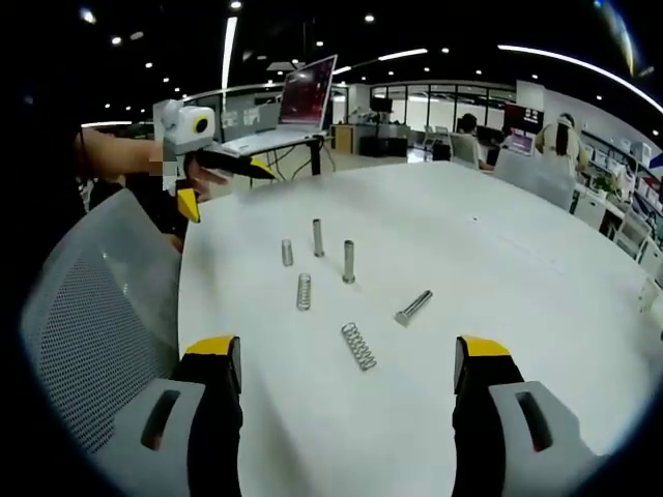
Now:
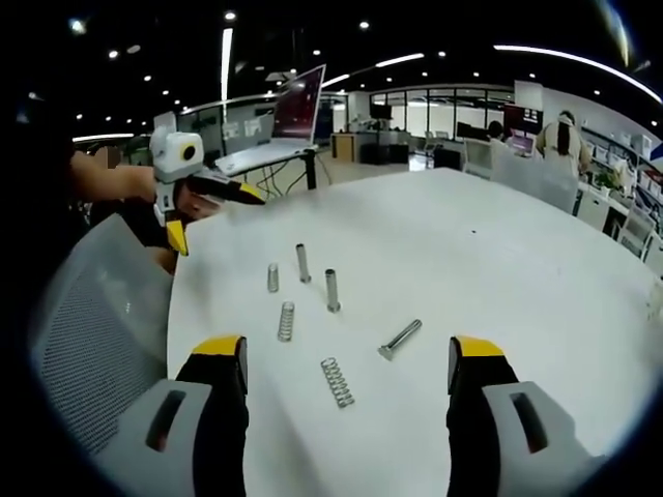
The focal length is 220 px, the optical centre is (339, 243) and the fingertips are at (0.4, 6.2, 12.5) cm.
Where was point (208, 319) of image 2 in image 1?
[221, 294]
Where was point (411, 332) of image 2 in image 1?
[424, 302]
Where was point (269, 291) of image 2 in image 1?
[284, 265]
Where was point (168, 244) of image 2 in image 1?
[178, 215]
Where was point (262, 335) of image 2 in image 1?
[279, 307]
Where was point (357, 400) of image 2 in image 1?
[378, 362]
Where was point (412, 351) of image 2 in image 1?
[425, 319]
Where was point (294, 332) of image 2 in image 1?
[312, 302]
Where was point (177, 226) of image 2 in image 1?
[189, 194]
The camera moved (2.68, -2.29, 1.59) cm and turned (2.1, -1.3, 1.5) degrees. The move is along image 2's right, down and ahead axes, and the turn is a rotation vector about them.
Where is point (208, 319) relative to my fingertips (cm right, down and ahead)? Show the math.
In image 1: (221, 294)
Lens distortion: too large to triangulate
Estimated depth ≈ 24.9 cm
Right of the camera ≈ -17.9 cm
Down from the camera ≈ 10.4 cm
From the fingertips = (right, down, depth) - fingertips = (-17.9, 10.4, 24.9) - (0.4, 6.2, 12.5) = (-18.3, 4.2, 12.4) cm
Between the fingers? no
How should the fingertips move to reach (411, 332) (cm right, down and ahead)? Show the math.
In image 1: (424, 302)
Lens distortion: too large to triangulate
Estimated depth ≈ 22.3 cm
Right of the camera ≈ 8.0 cm
Down from the camera ≈ 10.0 cm
From the fingertips = (right, down, depth) - fingertips = (8.0, 10.0, 22.3) - (0.4, 6.2, 12.5) = (7.6, 3.8, 9.8) cm
Between the fingers? no
